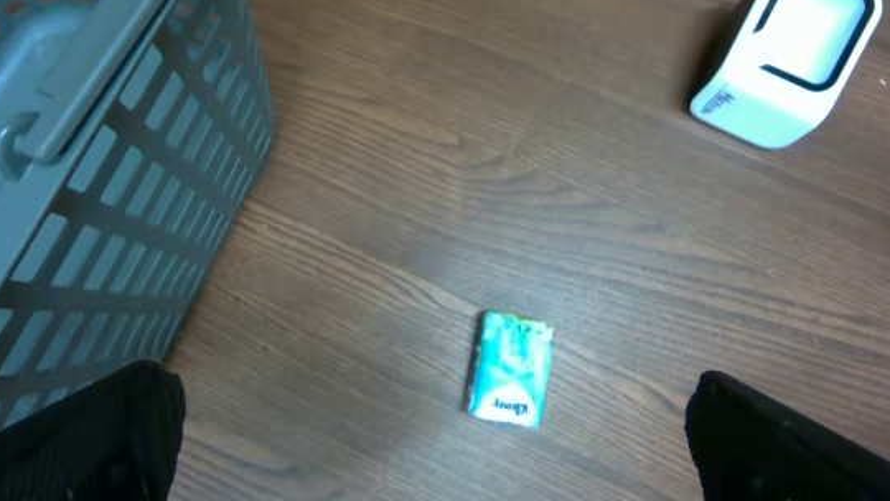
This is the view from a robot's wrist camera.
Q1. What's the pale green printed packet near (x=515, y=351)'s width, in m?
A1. ~0.054 m

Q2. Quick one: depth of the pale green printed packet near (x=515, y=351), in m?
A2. ~0.387 m

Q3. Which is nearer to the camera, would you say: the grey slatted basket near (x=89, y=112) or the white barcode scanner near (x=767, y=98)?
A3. the grey slatted basket

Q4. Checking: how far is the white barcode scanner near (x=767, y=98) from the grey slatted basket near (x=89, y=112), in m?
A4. ~0.445 m

